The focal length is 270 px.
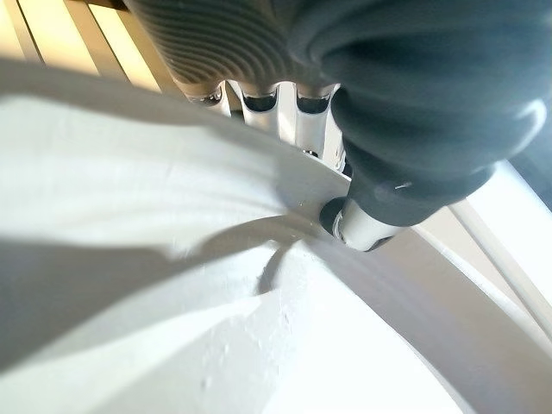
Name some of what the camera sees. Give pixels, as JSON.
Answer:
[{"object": "plate", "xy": [260, 328]}]

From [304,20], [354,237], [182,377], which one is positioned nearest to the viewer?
[304,20]

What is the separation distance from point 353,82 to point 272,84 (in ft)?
0.141

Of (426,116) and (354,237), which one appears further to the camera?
(354,237)

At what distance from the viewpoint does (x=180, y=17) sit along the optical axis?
0.076 metres

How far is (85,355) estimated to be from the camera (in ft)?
0.387

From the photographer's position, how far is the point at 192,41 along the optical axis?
0.286 ft

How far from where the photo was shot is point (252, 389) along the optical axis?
132 millimetres

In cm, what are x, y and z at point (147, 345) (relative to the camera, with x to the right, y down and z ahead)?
(-6.4, 5.8, 12.8)

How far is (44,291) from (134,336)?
4.6cm

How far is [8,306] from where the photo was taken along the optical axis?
86 millimetres

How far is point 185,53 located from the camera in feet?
0.305

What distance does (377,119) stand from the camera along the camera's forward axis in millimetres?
68

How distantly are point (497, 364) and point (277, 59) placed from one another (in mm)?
193

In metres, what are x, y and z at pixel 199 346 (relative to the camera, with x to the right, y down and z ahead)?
(-0.041, 0.061, 0.134)

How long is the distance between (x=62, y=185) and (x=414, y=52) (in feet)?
0.593

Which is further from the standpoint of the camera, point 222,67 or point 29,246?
point 29,246

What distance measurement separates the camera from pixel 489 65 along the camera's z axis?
54 millimetres
